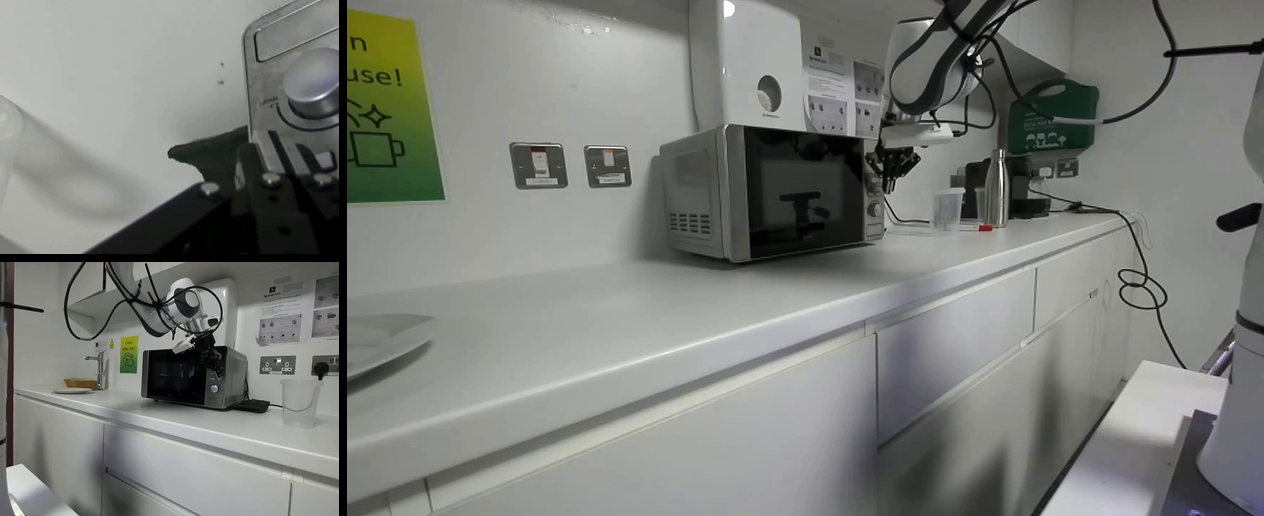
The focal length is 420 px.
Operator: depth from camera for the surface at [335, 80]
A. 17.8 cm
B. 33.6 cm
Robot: A
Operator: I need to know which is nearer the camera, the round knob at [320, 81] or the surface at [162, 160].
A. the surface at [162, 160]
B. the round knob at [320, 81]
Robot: B
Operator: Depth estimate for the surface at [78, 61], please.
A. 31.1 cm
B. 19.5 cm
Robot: A
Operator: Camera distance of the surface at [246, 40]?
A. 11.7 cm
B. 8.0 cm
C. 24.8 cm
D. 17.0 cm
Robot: C
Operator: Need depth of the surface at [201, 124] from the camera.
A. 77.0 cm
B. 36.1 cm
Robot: B
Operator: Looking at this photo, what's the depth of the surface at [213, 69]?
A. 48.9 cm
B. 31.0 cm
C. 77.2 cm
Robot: B
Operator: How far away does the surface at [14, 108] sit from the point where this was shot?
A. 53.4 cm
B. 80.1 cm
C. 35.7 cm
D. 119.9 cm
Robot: C
